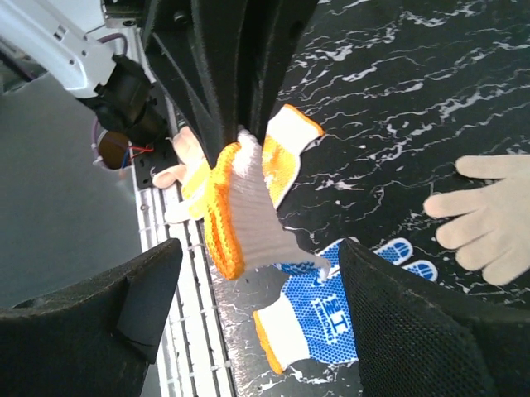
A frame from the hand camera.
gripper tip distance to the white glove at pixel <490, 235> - 35.7 centimetres
